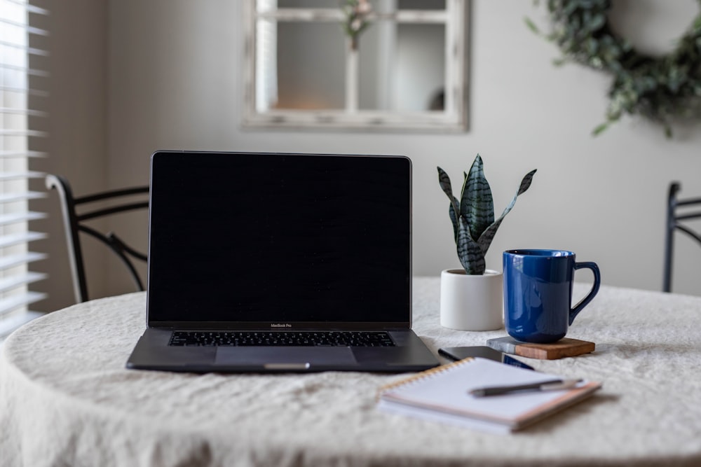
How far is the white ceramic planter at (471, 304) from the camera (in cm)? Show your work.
Edges: (439, 300), (502, 300)
Physical size: about 9.7 cm
Size in pixels = 502 - 439 = 63 px
Focal length: about 680 px
Distance from the camera = focal length * physical size / size in pixels = 680 * 9.7 / 63 = 104.7 cm
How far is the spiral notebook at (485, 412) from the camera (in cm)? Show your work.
Edges: (379, 405), (600, 384)
Physical size: about 21.3 cm
Size in pixels = sqrt((600 - 379)^2 + (405 - 384)^2) = 222 px
Distance from the camera = focal length * physical size / size in pixels = 680 * 21.3 / 222 = 65.2 cm
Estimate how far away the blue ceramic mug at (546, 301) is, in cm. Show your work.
Edges: (503, 287), (600, 287)
Physical size: about 12.9 cm
Size in pixels = 600 - 503 = 97 px
Distance from the camera = focal length * physical size / size in pixels = 680 * 12.9 / 97 = 90.4 cm
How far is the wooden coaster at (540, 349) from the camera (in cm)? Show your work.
Edges: (487, 346), (595, 347)
Physical size: about 14.0 cm
Size in pixels = sqrt((595 - 487)^2 + (347 - 346)^2) = 108 px
Distance from the camera = focal length * physical size / size in pixels = 680 * 14.0 / 108 = 88.1 cm
